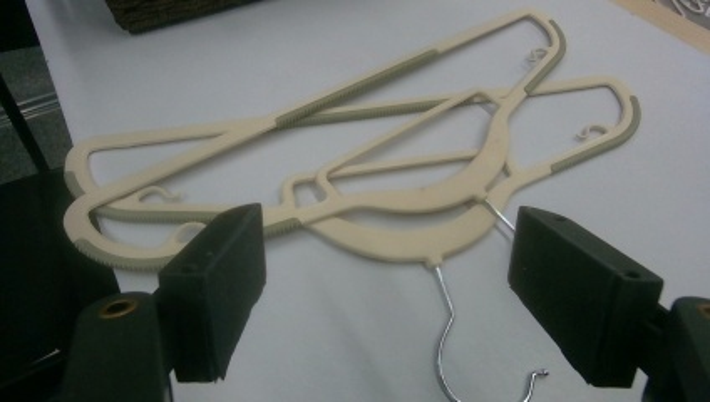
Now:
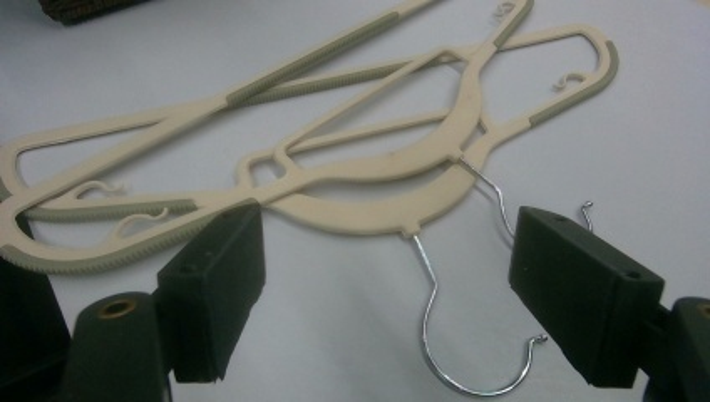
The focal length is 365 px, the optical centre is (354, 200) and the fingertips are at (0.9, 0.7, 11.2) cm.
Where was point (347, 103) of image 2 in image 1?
[385, 134]
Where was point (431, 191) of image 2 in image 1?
[455, 227]
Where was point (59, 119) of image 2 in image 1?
[125, 124]
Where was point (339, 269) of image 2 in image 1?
[367, 291]
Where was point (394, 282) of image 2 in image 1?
[415, 308]
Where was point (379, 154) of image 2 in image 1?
[410, 188]
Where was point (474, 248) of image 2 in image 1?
[490, 284]
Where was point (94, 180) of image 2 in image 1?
[155, 185]
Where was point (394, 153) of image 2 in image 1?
[424, 188]
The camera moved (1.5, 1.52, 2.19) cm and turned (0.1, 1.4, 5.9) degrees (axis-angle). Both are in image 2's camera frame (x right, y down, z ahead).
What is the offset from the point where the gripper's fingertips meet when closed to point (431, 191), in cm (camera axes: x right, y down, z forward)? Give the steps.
In image 1: (455, 227)
Lens distortion: small
With the camera's turn undone = (455, 227) rotated by (-0.1, -1.4, -5.9) degrees = (448, 217)
Disparity in y = 217 - 191 = 26 px
Pixels from centre = 217 - 200 = 17 px
Depth = (focal length · move down - pixels from centre · move ahead) / disparity = (365 · 1.52 - 17 · 2.19) / 26 = (554.8 - 37.23) / 26 = 517.57 / 26 = 19.9 cm
Right of the camera = (x - centre x) · depth / focal length = (431 - 354) · 19.9 / 365 = 4.2 cm
Down from the camera = (y - centre y) · depth / focal length = (191 - 200) · 19.9 / 365 = -0.5 cm
From the fingertips = (right, down, depth) - fingertips = (4.2, -0.5, 19.9) - (0.9, 0.7, 11.2) = (3.3, -1.2, 8.7) cm
Between the fingers? no
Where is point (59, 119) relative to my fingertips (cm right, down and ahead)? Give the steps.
In image 1: (125, 124)
Lens distortion: small
With the camera's turn undone = (125, 124) rotated by (-0.1, -1.4, -5.9) degrees = (106, 148)
Disparity in x = 106 - 59 = 47 px
Pixels from centre = 106 - 354 = -248 px
Depth = (focal length · move right - pixels from centre · move ahead) / disparity = (365 · 1.5 - (-248) · 2.19) / 47 = (547.5 - (-543.12)) / 47 = 1090.62 / 47 = 23.2 cm
Right of the camera ≈ -18.9 cm
Down from the camera ≈ -5.2 cm
From the fingertips = (right, down, depth) - fingertips = (-18.9, -5.2, 23.2) - (0.9, 0.7, 11.2) = (-19.8, -5.9, 12.0) cm
Between the fingers? no
